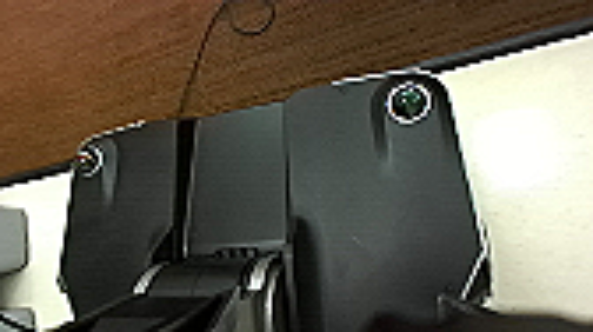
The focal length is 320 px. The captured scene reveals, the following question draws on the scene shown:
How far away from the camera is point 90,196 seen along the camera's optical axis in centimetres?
55.5

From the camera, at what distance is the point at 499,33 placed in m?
0.644

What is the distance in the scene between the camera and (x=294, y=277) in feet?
1.295

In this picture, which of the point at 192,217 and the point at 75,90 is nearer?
the point at 192,217

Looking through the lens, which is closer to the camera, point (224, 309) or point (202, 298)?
point (224, 309)

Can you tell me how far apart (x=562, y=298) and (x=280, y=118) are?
21.94 inches

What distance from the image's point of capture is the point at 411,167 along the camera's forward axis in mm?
406

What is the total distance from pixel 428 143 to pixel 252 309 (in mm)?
286

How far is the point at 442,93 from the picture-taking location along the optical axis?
0.403 meters

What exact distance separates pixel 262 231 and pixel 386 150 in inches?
8.25

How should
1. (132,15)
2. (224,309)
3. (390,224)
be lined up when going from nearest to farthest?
1. (224,309)
2. (390,224)
3. (132,15)

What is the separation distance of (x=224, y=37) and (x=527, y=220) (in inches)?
30.80

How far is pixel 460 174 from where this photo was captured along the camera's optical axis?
0.386 meters

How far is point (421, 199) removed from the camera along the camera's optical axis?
0.394 meters

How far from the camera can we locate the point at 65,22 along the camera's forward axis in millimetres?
983

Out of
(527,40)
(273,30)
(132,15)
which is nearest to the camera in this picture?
(527,40)

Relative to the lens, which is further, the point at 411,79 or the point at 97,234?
the point at 97,234

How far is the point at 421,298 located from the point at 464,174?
154mm

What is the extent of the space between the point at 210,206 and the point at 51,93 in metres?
0.820

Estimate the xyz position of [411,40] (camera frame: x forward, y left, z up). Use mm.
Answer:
(696, -252, 274)

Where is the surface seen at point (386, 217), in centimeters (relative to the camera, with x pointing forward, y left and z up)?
(39.9, -11.3, -6.4)

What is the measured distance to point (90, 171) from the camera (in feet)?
1.820

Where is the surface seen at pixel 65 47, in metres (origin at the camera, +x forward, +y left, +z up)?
(0.976, 0.706, 0.363)
